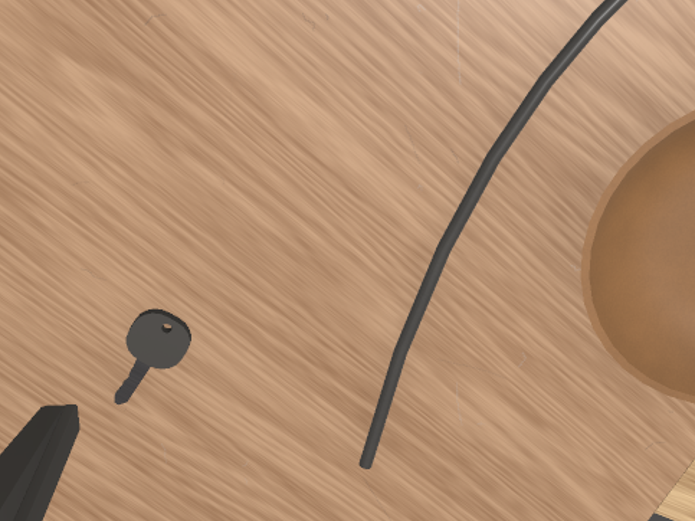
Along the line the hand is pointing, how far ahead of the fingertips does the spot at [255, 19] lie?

22.1cm

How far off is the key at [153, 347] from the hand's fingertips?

26.1cm

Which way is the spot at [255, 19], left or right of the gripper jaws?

left

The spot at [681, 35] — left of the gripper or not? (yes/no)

no

